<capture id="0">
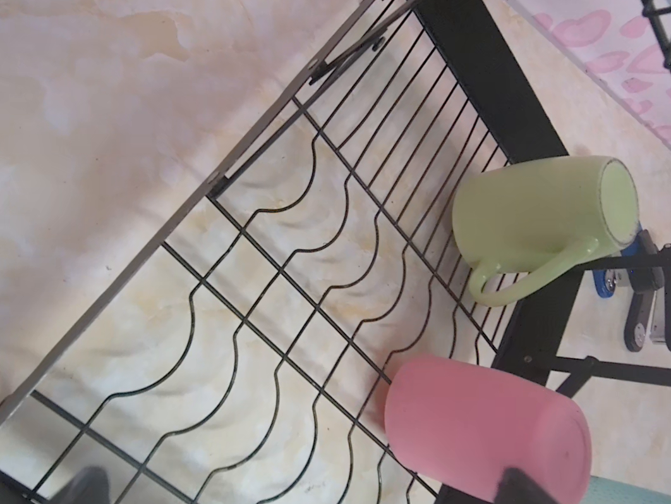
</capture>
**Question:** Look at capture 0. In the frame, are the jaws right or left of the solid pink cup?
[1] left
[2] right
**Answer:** [1]

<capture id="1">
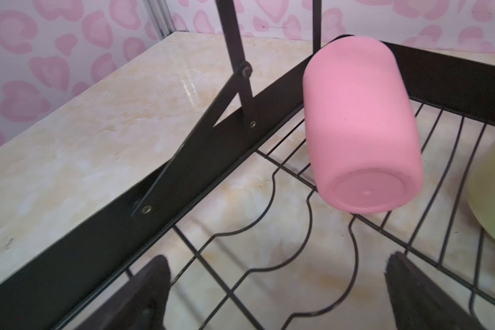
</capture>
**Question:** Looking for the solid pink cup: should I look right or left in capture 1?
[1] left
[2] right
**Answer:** [2]

